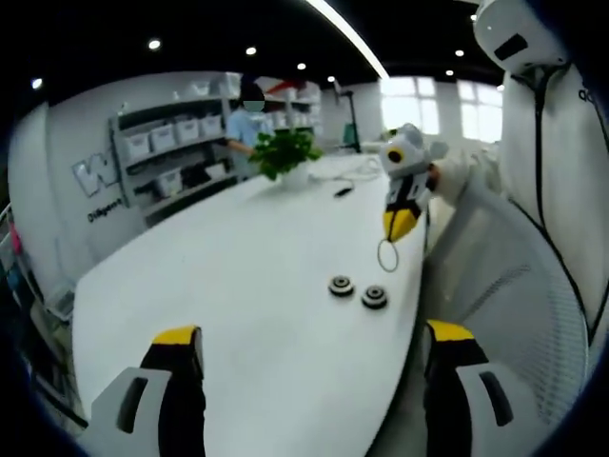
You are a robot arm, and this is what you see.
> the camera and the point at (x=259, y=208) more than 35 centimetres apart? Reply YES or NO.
YES
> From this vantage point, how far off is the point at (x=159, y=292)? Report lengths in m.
roughly 0.380 metres
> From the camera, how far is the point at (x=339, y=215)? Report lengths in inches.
roughly 24.6 inches
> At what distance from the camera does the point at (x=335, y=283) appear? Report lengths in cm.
roughly 33.4 centimetres
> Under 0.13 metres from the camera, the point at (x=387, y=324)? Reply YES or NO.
NO
